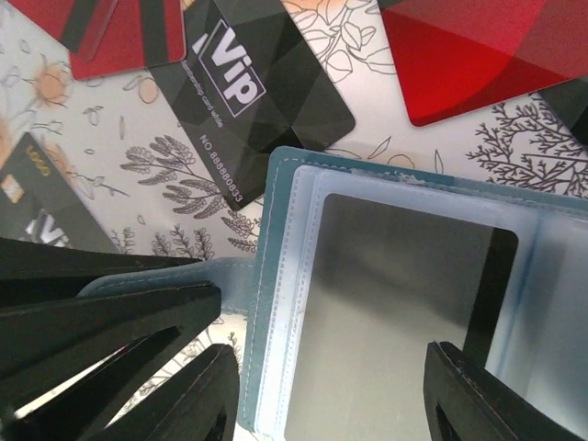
Query: Fill the blank with left or right so the sentence is correct for the camera view: 'The gripper is not to the ___ of the red card at (x=484, y=50).'
Result: Right
Query: If your gaze crosses the photo side to side and lands on the red card at (x=484, y=50) later than the black VIP card at (x=252, y=94), which edge is it heading toward, left or right?
Result: Right
